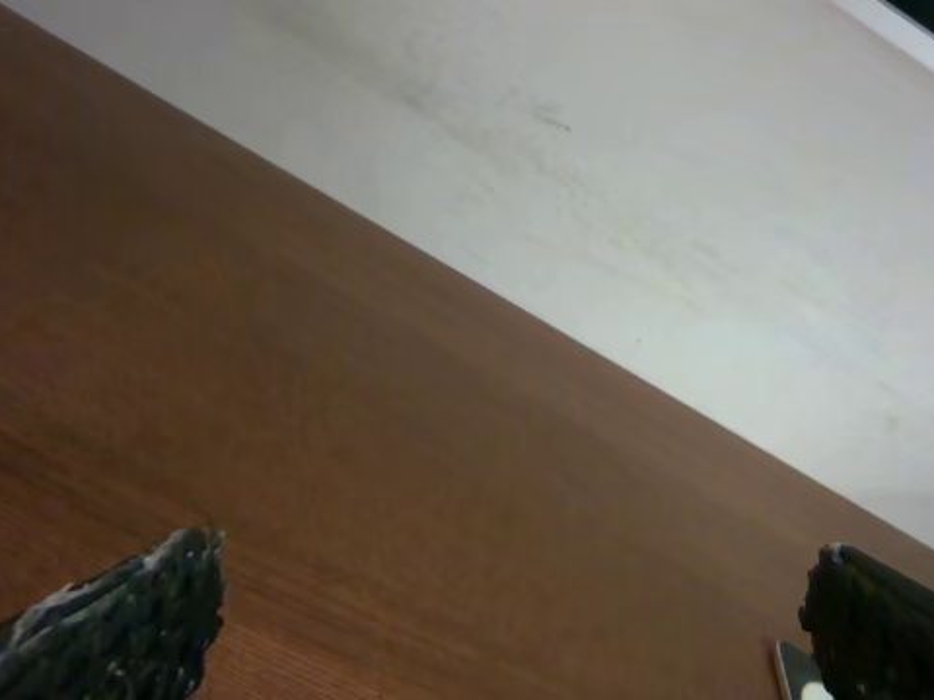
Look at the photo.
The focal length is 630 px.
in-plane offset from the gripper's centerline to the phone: 17.4 centimeters to the right, 28.7 centimeters down
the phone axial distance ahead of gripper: 20.5 centimeters
